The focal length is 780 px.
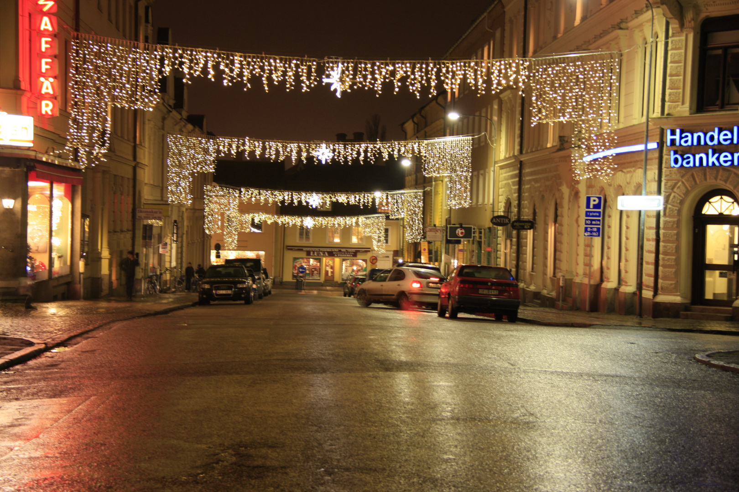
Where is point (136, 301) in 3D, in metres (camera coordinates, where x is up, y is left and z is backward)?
(-1.95, 8.19, -27.28)

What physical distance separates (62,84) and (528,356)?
17517mm

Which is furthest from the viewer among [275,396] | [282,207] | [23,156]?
[282,207]

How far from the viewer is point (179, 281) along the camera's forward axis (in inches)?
1781

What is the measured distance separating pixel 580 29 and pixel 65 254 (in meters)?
19.4

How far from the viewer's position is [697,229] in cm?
2180

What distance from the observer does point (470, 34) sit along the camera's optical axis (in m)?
46.5

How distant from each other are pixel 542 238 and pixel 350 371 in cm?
2342

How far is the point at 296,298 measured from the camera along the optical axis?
40250mm

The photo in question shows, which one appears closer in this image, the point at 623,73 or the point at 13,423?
the point at 13,423

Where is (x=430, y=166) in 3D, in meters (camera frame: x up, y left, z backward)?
(4.40, -3.39, -42.84)

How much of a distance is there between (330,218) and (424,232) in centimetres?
1852

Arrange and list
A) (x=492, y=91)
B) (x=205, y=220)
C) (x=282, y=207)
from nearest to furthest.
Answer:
(x=492, y=91) < (x=205, y=220) < (x=282, y=207)

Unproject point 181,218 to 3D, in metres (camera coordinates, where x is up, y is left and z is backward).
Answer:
(1.74, 11.88, -48.97)

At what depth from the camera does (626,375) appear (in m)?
11.2

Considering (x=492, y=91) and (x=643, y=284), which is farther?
(x=492, y=91)

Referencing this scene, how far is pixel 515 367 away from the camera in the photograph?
1161cm

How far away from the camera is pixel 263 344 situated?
45.4 ft

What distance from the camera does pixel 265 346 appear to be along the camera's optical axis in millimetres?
13508

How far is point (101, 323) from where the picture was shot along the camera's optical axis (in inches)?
695

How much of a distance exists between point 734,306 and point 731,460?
1594 centimetres

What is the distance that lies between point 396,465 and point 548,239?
27.2 m

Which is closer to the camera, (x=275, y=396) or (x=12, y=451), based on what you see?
(x=12, y=451)
